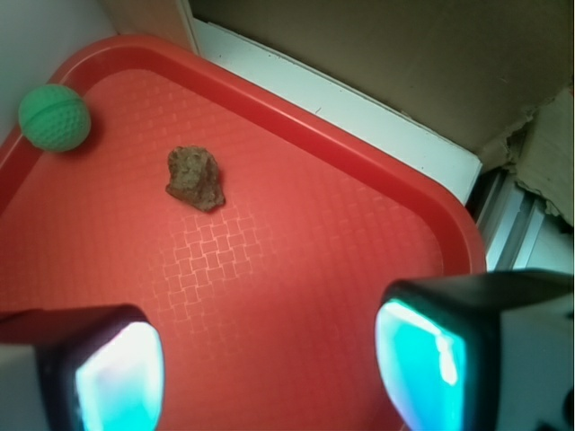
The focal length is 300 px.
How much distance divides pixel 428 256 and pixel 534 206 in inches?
3.43

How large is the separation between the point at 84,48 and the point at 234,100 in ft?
0.373

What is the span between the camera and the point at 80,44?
0.191m

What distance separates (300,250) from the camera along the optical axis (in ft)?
0.602

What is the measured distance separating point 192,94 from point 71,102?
75mm

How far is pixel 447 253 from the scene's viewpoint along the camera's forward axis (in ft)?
0.582

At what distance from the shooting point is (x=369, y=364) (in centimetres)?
17.2

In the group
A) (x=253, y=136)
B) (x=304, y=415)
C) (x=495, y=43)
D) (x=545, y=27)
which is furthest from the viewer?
(x=253, y=136)

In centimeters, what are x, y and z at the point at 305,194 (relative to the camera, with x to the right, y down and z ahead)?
(2.0, -1.6, 18.9)

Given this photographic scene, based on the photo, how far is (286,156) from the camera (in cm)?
19.4

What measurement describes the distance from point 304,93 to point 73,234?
180 millimetres

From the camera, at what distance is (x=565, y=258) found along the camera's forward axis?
18.6 cm

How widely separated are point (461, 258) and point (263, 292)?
118mm

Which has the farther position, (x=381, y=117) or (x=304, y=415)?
(x=381, y=117)

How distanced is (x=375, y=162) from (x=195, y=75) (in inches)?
4.98

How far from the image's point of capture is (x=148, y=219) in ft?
0.609

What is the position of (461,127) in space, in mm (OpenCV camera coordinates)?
(124, -60, 188)

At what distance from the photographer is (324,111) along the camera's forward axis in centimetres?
20.3

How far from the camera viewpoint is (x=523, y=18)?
11.4 cm

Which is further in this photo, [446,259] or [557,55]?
[446,259]

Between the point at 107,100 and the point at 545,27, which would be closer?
the point at 545,27

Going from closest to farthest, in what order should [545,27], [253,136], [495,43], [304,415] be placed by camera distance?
[545,27] → [495,43] → [304,415] → [253,136]

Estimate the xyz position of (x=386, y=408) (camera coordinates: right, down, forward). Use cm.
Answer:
(6.7, 11.1, 16.7)
